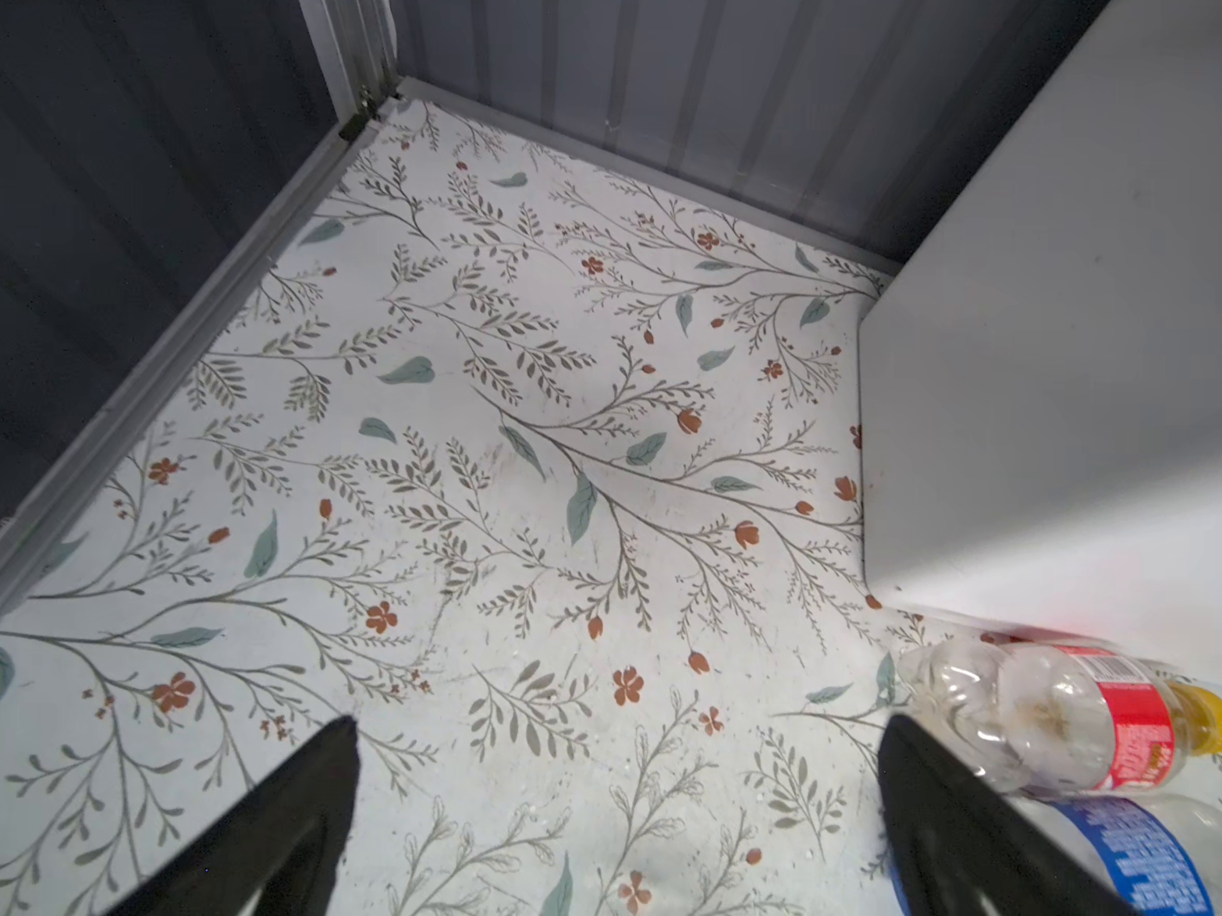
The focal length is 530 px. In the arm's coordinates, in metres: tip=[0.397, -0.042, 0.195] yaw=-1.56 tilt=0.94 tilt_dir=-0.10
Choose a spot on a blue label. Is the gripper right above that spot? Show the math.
Blue label: at (1149, 865)
Spot straight below the gripper: (558, 743)
Error right in the image: about 0.244 m
Error up in the image: about -0.046 m
Image right, in the arm's axes = (cos(yaw), sin(yaw)) = (cos(-1.56), sin(-1.56)) = (0.011, -1.000)
Image up, in the arm's axes = (-sin(yaw), cos(yaw)) = (1.000, 0.011)
Move = error right * image right + error up * image up = 0.244 * (0.011, -1.000) + (-0.046) * (1.000, 0.011) = (-0.043, -0.245) m
Goal = tip + move = (0.397, -0.042) + (-0.043, -0.245) = (0.354, -0.287) m
Distance to move = sqrt((-0.043)^2 + (-0.245)^2) = 0.249 m
Lined up (within 0.02 m)? 0.249 >= 0.02, so no
